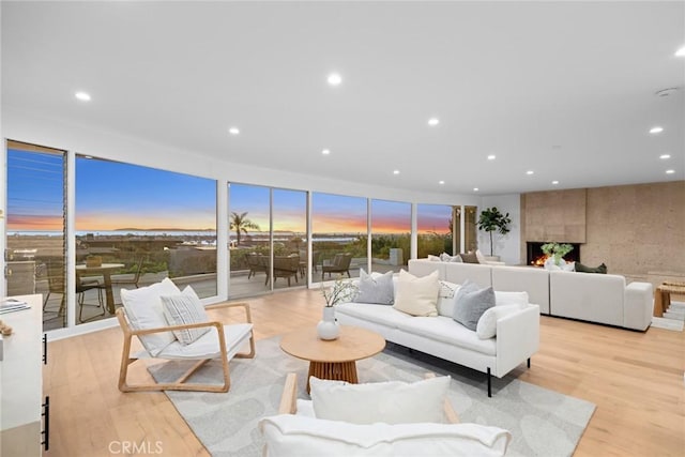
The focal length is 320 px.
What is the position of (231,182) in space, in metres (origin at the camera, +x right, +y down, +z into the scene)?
(-2.09, -0.87, 6.12)

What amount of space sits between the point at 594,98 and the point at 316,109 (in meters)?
2.76

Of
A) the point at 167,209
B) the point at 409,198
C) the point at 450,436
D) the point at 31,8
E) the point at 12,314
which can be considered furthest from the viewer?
the point at 409,198

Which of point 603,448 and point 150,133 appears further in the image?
point 150,133

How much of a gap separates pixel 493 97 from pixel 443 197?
25.5 feet

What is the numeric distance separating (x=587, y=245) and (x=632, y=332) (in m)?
6.23

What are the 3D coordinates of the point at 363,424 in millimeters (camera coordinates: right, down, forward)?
(65, 612, 1015)

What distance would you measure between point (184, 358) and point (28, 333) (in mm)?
1053

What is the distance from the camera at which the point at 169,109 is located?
3.48 m

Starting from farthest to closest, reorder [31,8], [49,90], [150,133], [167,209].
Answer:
[167,209] → [150,133] → [49,90] → [31,8]

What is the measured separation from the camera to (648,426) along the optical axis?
2.23 metres

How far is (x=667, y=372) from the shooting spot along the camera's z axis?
304 centimetres

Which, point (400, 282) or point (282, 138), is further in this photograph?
point (282, 138)

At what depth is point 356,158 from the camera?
18.8 feet

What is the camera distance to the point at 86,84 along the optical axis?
9.50 ft

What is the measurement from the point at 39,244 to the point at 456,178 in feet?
24.8

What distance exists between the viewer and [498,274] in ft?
18.4

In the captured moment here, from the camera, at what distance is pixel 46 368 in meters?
3.13

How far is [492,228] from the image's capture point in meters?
11.2

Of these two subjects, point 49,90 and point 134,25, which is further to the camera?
point 49,90

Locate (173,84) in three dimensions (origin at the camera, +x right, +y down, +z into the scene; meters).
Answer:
(-1.50, -1.28, 2.88)

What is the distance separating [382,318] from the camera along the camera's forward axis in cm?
349

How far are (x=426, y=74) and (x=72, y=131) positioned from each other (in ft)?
14.0
